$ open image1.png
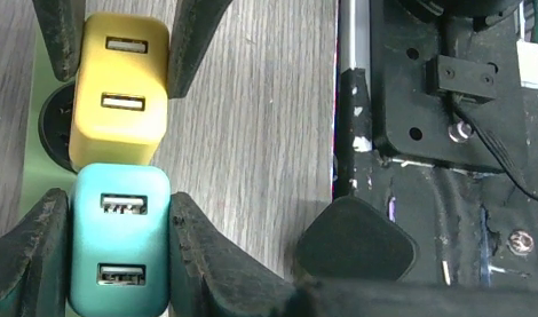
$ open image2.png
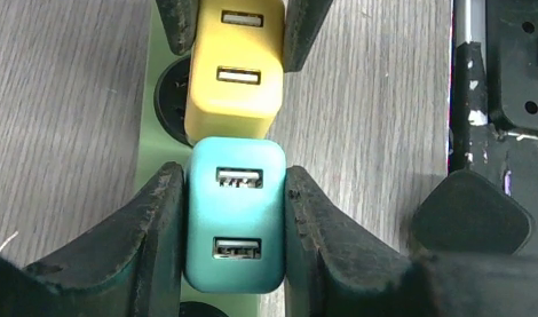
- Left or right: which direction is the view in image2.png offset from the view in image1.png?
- left
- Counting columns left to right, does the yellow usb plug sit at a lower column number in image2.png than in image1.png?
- no
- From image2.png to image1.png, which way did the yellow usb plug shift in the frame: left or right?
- left
